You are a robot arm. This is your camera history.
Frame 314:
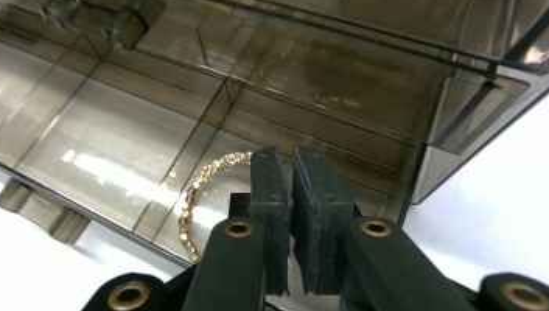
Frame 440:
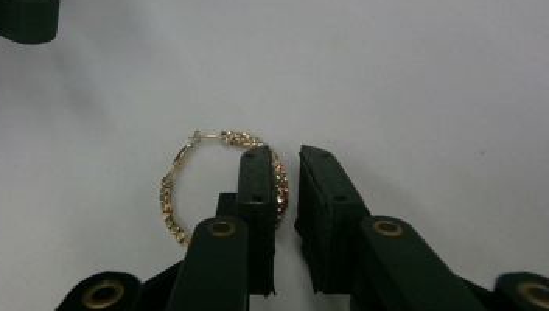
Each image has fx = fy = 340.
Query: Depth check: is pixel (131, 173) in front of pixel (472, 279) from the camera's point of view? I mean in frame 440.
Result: Nope
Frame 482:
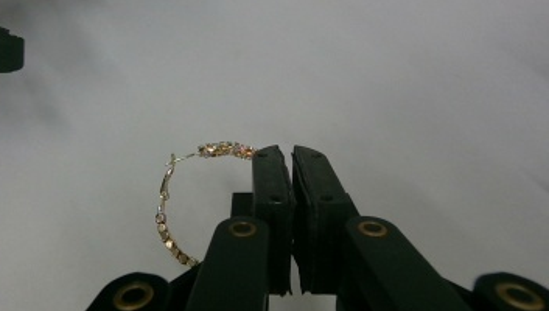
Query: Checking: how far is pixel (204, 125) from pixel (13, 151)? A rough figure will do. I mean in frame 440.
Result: 79 millimeters or so.
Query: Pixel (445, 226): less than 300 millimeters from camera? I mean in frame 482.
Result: Yep
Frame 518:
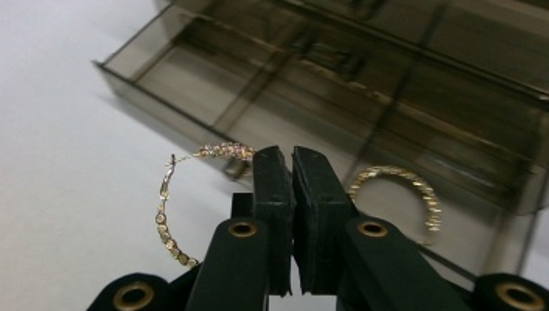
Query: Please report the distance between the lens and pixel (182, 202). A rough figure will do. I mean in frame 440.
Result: Looks like 115 millimeters.
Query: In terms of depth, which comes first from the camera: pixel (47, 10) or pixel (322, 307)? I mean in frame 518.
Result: It's pixel (322, 307).
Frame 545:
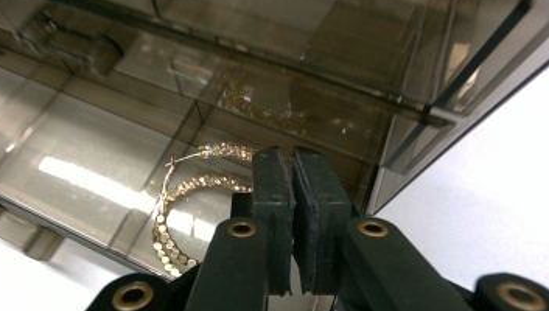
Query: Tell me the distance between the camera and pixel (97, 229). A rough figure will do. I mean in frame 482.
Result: I'd estimate 147 millimeters.
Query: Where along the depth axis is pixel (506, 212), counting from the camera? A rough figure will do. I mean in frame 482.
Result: About 140 millimeters.
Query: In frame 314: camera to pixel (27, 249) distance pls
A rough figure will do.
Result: About 125 millimeters from the camera.
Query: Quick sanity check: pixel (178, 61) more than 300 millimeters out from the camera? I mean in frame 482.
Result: Nope
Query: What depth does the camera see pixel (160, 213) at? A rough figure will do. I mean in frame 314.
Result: Maybe 129 millimeters.
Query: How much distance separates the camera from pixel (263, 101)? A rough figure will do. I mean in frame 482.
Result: About 170 millimeters from the camera.
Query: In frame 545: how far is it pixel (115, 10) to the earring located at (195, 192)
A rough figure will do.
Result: Somewhere around 76 millimeters.
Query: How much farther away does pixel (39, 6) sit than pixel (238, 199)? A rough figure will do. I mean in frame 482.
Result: Looks like 125 millimeters.
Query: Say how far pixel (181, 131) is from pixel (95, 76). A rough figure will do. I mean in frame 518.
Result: That's roughly 83 millimeters.
